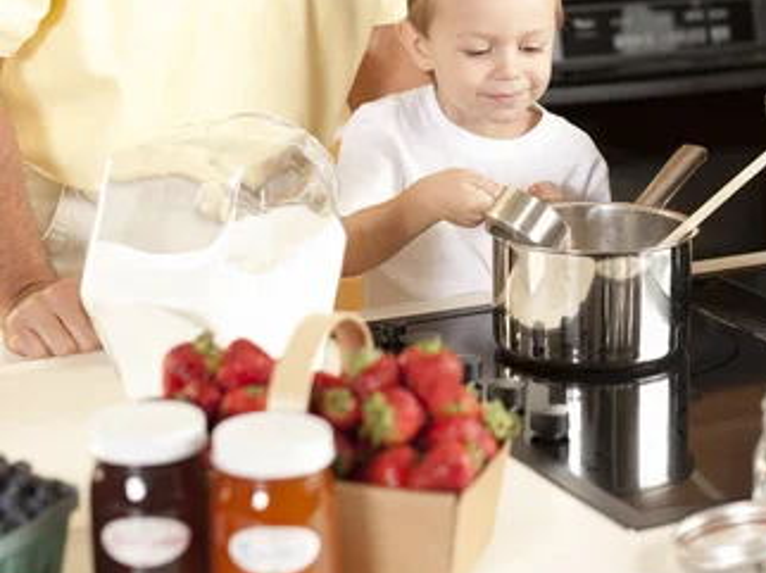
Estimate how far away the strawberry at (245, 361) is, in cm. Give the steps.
Endpoints: (218, 365), (274, 365)
True size ≈ 3.4 cm
Apparent size = 274 - 218 = 56 px
Focal length ≈ 1890 px
Depth = focal length × true size / apparent size = 1890 × 3.4 / 56 = 114.8 cm
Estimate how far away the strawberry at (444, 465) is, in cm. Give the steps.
Endpoints: (412, 471), (477, 471)
True size ≈ 3.8 cm
Apparent size = 477 - 412 = 65 px
Depth = focal length × true size / apparent size = 1890 × 3.8 / 65 = 110.5 cm
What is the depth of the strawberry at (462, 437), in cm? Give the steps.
Endpoints: (430, 426), (499, 448)
True size ≈ 4.3 cm
Apparent size = √((499 - 430)² + (448 - 426)²) = 72 px
Depth = focal length × true size / apparent size = 1890 × 4.3 / 72 = 112.9 cm
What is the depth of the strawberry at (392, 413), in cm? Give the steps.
Endpoints: (361, 417), (425, 417)
True size ≈ 3.8 cm
Apparent size = 425 - 361 = 64 px
Depth = focal length × true size / apparent size = 1890 × 3.8 / 64 = 112.2 cm
